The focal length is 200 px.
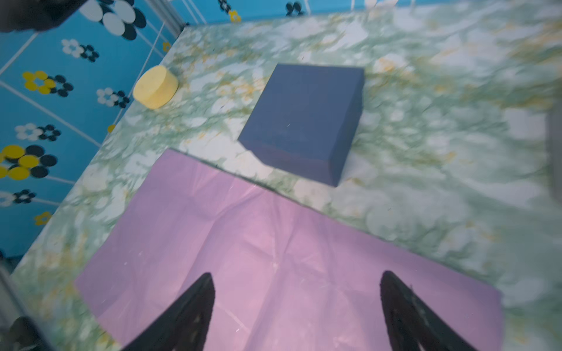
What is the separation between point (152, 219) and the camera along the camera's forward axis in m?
0.349

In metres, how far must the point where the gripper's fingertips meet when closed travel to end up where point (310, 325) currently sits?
0.169

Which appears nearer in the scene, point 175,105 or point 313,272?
point 313,272

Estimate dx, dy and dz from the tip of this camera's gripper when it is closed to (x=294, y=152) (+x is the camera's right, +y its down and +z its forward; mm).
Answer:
(-2, -70, 129)

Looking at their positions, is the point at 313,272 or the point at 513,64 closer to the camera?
the point at 313,272

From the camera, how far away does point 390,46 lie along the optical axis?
33.9 cm

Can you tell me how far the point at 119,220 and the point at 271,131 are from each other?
1.182 ft

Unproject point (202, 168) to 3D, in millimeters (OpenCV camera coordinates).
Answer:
(-172, -5, 358)

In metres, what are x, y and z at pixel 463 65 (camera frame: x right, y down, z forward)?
(0.241, -0.143, 0.284)

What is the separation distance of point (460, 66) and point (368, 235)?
27.0cm

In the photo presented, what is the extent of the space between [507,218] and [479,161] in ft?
0.211

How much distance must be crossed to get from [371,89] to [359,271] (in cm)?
25.3

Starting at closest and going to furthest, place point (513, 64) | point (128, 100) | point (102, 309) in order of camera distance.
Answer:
1. point (513, 64)
2. point (102, 309)
3. point (128, 100)

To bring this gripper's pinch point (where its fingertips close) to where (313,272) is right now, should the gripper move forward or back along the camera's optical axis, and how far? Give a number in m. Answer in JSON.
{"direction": "forward", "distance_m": 0.144}

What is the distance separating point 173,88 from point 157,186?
24.2cm

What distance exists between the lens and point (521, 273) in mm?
185

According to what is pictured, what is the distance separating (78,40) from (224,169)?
0.524 m

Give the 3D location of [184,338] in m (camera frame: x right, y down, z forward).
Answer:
(-0.042, 0.059, 0.073)

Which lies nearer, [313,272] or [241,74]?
[313,272]

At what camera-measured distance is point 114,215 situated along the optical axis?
1.258 feet

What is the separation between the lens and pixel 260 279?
253 mm

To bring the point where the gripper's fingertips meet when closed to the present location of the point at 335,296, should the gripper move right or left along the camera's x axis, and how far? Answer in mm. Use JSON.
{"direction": "right", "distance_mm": 45}

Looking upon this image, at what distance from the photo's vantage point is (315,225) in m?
0.258

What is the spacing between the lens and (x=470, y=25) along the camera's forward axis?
1.005 feet

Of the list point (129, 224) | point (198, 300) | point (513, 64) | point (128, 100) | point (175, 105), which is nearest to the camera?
point (198, 300)

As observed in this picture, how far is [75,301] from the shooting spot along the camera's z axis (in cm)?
33.1

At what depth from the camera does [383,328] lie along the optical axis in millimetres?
200
